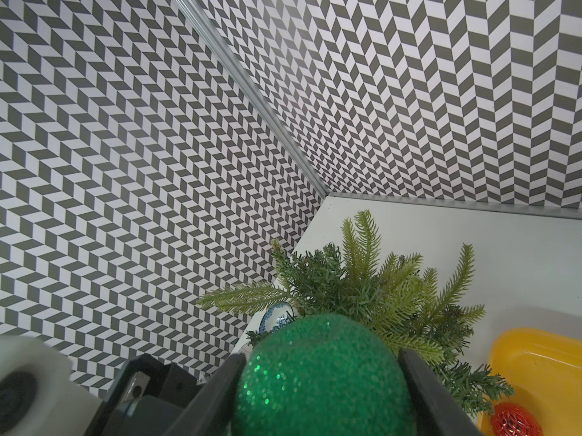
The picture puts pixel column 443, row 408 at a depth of 0.063 metres.
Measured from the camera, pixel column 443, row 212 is 0.589 metres away.
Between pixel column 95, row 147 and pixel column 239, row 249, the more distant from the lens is pixel column 239, row 249.
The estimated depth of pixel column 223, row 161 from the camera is 0.741 metres.
